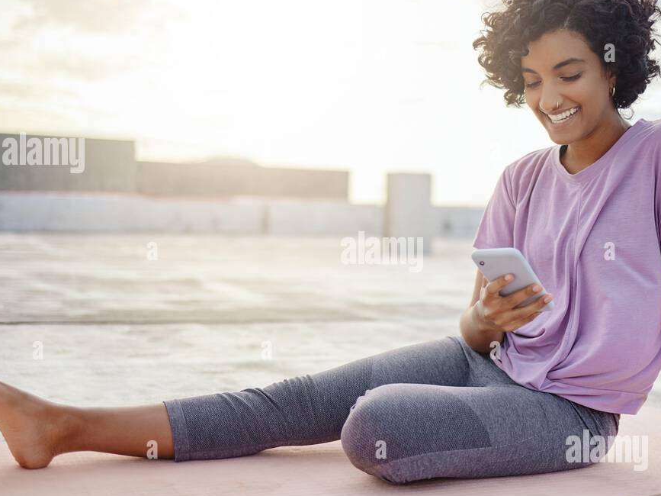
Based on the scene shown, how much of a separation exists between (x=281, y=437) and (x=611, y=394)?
919 mm

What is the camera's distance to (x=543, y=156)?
2.80 meters

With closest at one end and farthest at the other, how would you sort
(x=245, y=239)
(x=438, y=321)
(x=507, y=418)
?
(x=507, y=418), (x=438, y=321), (x=245, y=239)

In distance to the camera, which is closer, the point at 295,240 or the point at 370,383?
the point at 370,383

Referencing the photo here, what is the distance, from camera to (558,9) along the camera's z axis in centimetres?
250

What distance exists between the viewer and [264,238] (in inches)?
832

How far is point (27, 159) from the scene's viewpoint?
49.9 meters

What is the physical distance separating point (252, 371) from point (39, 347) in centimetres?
127

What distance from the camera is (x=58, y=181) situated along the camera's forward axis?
5203cm

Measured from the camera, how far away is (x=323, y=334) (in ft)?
18.4

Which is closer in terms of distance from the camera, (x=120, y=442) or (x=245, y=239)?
(x=120, y=442)

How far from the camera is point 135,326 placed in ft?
18.8

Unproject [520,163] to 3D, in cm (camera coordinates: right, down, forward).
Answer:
(59, -26, 286)

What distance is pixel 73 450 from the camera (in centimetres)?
247

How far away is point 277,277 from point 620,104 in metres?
7.59

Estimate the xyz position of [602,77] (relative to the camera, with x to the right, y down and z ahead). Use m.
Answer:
(0.75, -0.47, 2.52)

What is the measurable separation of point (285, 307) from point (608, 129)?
15.6 feet

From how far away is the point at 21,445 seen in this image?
2418 millimetres

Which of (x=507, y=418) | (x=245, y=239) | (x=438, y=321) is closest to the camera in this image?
(x=507, y=418)

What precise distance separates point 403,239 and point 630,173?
14.0 m

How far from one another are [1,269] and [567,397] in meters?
8.52

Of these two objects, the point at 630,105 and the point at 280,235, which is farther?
the point at 280,235

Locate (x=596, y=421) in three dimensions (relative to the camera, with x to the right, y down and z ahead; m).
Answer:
(0.74, 0.48, 2.50)
